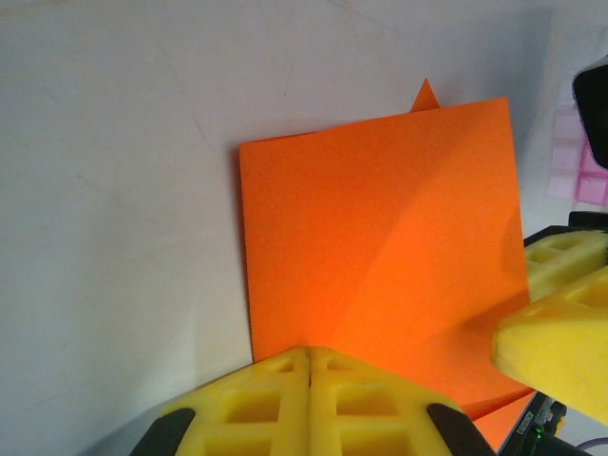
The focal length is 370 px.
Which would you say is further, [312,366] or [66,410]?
[312,366]

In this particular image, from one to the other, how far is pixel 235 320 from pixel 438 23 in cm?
9.9

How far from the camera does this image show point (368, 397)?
0.234 ft

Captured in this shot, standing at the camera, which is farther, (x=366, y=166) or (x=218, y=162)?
(x=366, y=166)

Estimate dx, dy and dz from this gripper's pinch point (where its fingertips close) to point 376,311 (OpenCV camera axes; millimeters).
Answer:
(17, -13, 5)

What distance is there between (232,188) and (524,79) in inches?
6.51

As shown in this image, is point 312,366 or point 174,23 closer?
point 174,23

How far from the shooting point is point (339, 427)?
0.06 metres

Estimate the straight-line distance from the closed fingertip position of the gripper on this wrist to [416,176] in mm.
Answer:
57

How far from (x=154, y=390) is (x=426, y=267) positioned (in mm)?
75

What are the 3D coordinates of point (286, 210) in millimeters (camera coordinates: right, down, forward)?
(-4, -3, 76)

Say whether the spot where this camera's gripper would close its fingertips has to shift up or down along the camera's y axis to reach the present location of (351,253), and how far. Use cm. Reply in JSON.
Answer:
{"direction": "up", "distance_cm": 2.9}

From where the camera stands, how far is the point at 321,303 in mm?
88

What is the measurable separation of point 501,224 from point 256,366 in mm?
85

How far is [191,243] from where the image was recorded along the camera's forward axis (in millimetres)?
65

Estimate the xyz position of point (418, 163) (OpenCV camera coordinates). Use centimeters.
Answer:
(3.1, -1.7, 10.0)

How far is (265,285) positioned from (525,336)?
0.07 metres

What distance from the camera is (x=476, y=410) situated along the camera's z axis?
12.3 centimetres

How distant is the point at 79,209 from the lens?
0.05 m

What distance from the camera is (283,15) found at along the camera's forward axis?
0.224 ft

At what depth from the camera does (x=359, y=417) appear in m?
0.06

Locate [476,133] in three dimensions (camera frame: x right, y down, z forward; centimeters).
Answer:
(5.1, -2.8, 11.0)

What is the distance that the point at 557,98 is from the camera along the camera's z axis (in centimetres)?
21.9

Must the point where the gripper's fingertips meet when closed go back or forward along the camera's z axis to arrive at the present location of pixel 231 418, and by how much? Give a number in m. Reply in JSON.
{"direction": "back", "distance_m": 0.026}

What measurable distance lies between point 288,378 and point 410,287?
46mm
